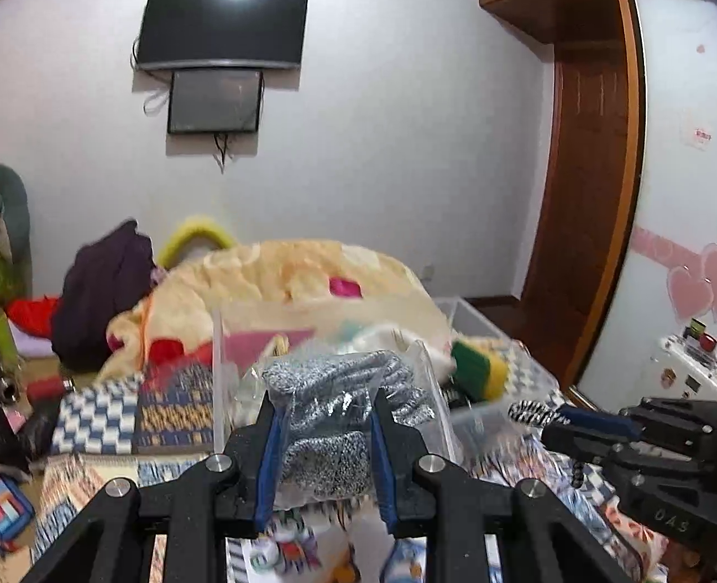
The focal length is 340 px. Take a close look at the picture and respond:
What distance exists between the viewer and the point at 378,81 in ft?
4.790

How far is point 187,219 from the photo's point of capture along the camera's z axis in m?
1.374

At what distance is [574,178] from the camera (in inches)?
71.15

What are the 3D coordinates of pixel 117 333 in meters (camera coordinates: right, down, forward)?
(-0.476, 0.077, 0.548)

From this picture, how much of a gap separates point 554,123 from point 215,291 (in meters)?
2.369

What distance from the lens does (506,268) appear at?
2296mm

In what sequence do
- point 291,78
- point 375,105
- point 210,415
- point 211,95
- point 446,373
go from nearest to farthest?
1. point 446,373
2. point 210,415
3. point 211,95
4. point 291,78
5. point 375,105

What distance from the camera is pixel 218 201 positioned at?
4.600ft

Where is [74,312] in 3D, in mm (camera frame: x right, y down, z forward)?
(-644, 37, 574)

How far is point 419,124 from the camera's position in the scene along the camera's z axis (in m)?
1.630

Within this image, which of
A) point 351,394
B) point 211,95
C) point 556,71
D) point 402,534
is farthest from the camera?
point 556,71

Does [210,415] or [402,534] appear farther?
[210,415]

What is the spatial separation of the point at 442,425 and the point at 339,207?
1.590 meters

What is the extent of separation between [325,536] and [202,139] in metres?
1.515

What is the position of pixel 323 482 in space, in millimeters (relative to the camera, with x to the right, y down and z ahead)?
(-11, 62, 99)

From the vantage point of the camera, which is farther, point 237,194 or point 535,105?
point 535,105

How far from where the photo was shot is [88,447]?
18.9 centimetres

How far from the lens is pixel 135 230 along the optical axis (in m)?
0.827

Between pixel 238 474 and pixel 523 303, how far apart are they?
8.477 ft

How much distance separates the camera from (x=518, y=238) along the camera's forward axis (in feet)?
7.309

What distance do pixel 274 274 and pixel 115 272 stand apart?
1.325ft

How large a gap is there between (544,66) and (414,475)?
2741 millimetres
